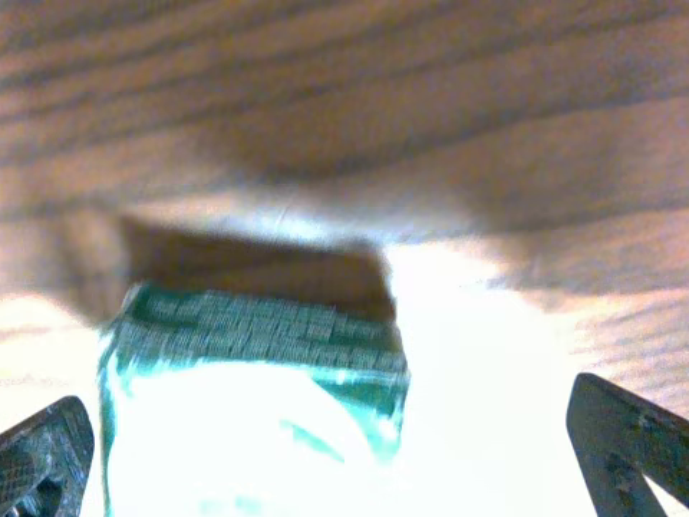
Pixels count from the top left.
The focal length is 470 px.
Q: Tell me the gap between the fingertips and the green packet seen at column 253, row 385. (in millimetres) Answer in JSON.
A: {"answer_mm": 18}
